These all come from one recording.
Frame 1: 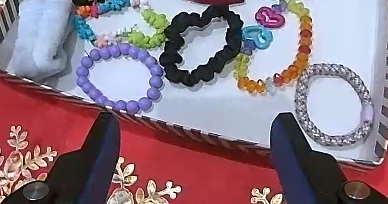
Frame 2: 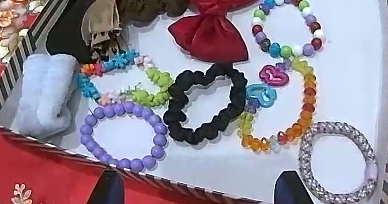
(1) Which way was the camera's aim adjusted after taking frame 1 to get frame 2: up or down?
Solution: Up.
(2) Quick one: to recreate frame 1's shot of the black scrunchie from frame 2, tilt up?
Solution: No.
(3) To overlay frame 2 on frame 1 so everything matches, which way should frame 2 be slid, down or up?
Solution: Up.
